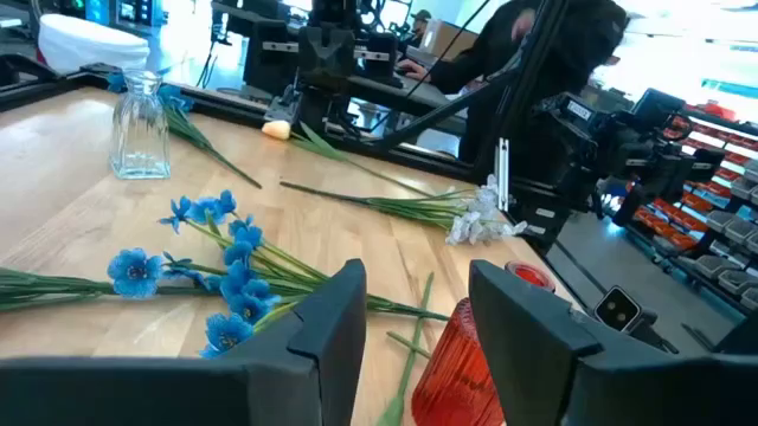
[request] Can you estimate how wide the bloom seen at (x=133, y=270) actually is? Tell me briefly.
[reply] The physical width of the bloom seen at (x=133, y=270) comes out to 35 millimeters.
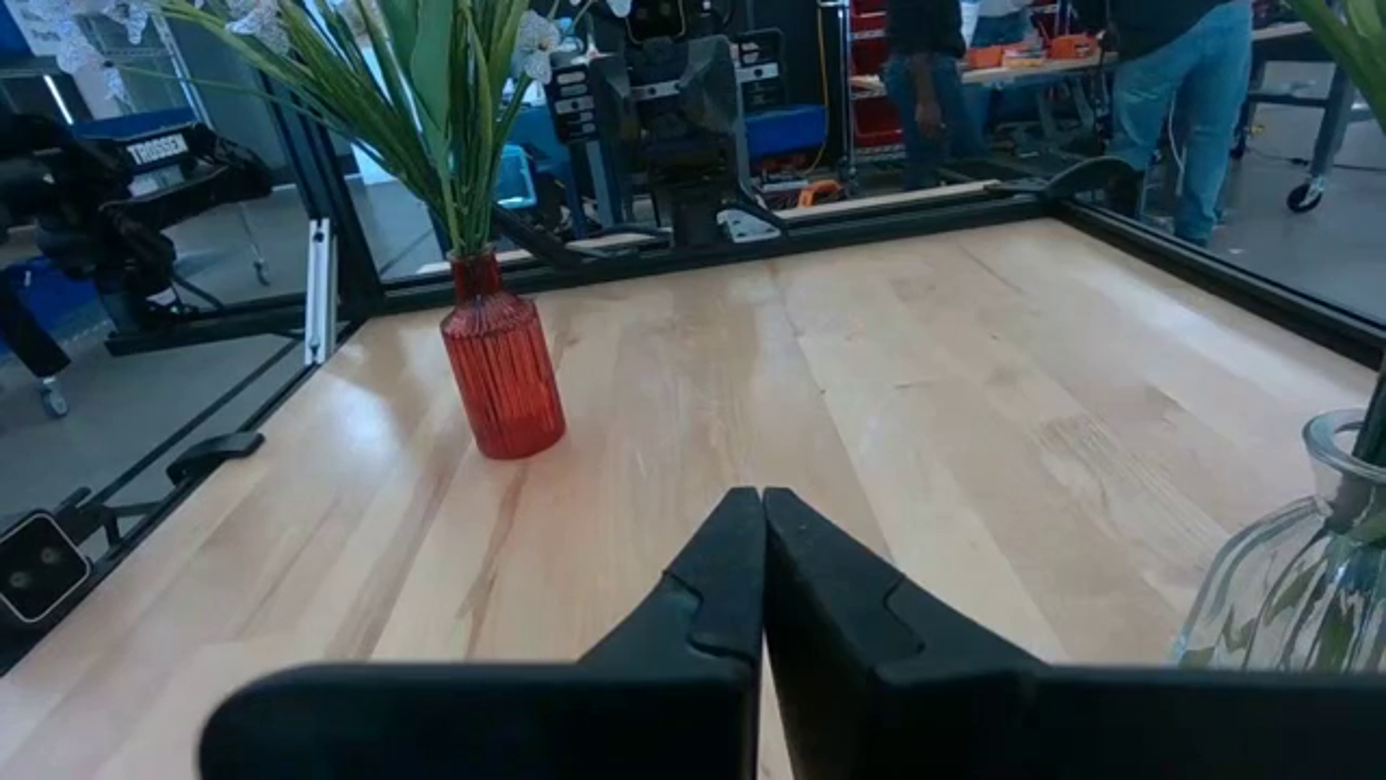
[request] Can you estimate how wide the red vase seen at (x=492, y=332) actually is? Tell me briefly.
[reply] The physical width of the red vase seen at (x=492, y=332) comes out to 56 millimeters.
